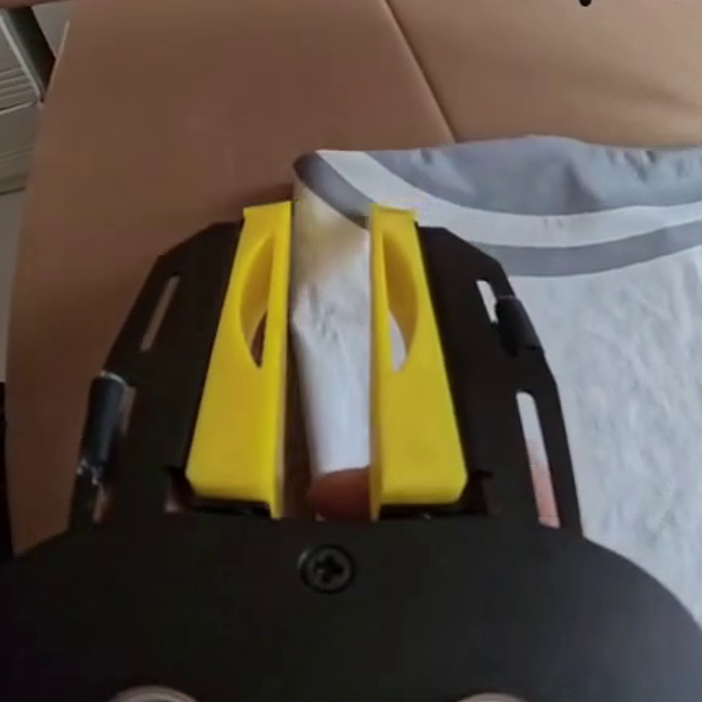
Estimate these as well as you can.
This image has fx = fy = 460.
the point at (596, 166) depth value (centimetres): 26
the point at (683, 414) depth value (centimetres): 24
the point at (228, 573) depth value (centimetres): 5
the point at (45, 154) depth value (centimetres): 26
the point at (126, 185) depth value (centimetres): 26
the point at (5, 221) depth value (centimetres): 115
